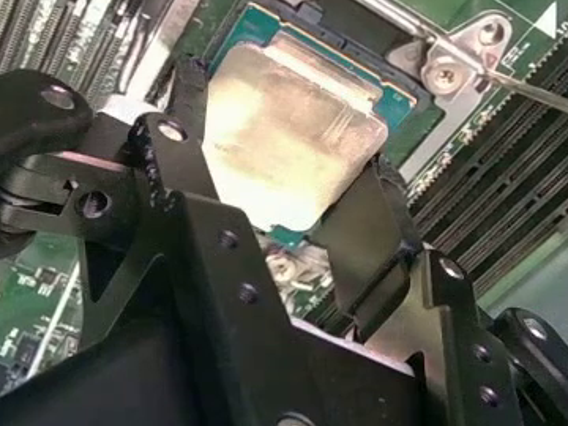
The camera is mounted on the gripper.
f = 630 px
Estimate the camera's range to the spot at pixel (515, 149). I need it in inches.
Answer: ~6 inches
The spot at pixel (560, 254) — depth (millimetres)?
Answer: ~185 millimetres
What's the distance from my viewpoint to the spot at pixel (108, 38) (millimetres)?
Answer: ~139 millimetres
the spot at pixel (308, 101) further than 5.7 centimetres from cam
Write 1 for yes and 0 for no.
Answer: 1
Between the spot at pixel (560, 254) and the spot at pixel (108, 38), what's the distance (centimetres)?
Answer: ~14 centimetres
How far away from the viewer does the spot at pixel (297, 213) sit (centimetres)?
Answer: ~16 centimetres
